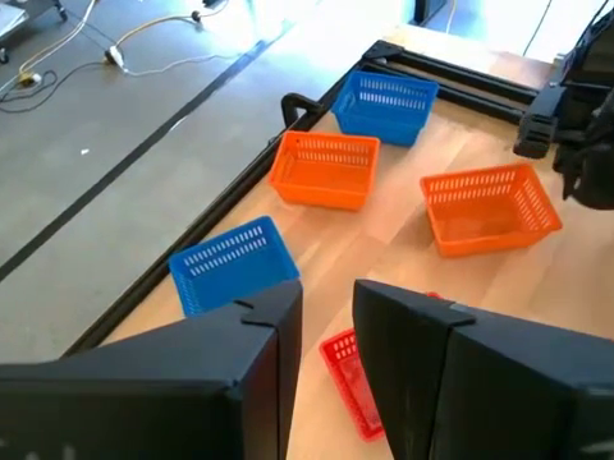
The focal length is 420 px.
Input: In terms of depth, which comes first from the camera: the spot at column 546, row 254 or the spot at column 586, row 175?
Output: That's the spot at column 586, row 175.
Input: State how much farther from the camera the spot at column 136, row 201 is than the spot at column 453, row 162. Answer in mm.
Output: The spot at column 136, row 201 is 1144 millimeters farther back.
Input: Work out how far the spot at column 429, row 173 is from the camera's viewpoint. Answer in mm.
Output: The depth is 674 millimeters.
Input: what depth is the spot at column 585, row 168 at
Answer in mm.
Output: 428 millimeters.
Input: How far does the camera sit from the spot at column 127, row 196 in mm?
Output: Around 1845 millimeters.
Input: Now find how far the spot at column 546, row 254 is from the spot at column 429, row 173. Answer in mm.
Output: I get 207 millimeters.
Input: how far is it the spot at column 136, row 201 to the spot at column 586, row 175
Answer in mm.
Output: Roughly 1749 millimeters.
